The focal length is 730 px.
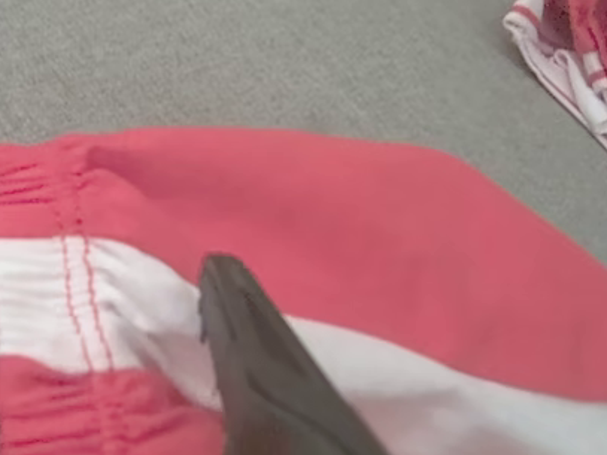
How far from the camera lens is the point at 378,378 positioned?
132 millimetres

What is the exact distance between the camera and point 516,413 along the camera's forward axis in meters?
0.150

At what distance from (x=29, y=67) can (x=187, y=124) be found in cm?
5.1

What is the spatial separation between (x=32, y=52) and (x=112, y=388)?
0.456 ft

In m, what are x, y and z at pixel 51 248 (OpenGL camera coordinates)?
(-0.038, -0.003, -0.108)

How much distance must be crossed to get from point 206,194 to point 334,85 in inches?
5.97

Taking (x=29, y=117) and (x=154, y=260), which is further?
(x=29, y=117)

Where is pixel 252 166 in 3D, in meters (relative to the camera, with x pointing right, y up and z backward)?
(-0.009, 0.011, -0.140)

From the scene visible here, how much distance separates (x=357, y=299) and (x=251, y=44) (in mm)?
144

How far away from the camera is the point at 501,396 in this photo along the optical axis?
5.87 inches

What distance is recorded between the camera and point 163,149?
0.128 m

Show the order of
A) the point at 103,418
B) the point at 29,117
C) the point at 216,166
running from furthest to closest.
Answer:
1. the point at 29,117
2. the point at 216,166
3. the point at 103,418

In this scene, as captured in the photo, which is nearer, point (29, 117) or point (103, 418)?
point (103, 418)

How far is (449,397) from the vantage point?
0.139m

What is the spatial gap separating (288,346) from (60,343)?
0.035m

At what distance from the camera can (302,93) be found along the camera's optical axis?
0.263 metres

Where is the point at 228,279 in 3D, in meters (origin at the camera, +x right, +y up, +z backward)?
(-0.010, -0.007, -0.099)

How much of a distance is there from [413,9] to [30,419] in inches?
11.19

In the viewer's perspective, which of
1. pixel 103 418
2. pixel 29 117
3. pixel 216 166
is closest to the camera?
pixel 103 418

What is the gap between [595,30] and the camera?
0.349 metres

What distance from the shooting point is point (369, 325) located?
148mm

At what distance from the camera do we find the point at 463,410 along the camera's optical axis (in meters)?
0.141
